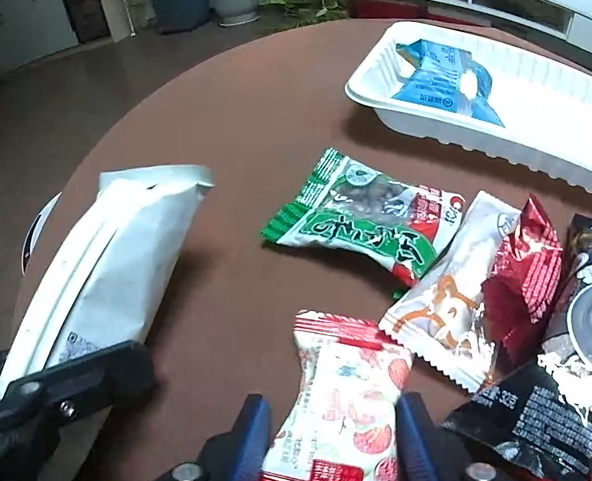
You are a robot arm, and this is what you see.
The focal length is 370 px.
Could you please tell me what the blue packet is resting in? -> A white plastic tray
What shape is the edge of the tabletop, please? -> Curved, like part of a circle
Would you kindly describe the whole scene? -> Several small wrapped packets in different colours lie on a brown table with a curved edge, and a white plastic tray sits towards the back. A pale packet stands on the left, and dark and blue gripper parts reach in from the bottom of the view. Some plant pots and greenery can be seen in the background.
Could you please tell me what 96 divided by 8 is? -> 12
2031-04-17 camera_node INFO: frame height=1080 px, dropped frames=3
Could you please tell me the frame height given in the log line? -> 1080 px
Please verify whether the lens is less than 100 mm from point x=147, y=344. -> No.
